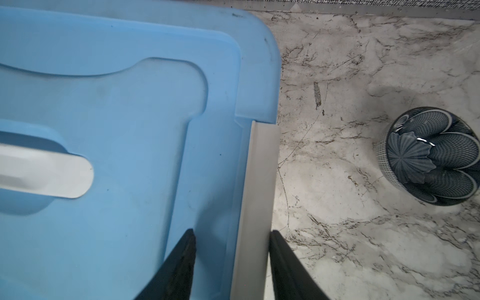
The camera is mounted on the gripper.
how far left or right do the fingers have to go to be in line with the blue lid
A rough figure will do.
60 mm left
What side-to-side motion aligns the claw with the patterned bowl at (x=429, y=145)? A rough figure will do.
285 mm right
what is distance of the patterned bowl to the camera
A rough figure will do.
242 mm
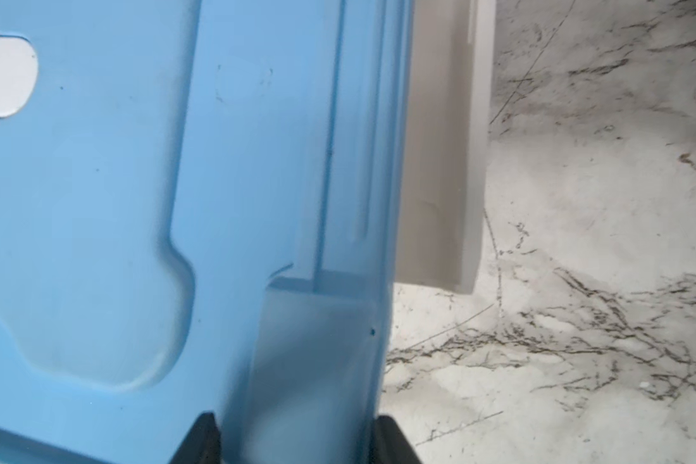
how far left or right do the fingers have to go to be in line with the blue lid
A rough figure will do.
66 mm left
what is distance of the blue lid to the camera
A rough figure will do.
118 mm
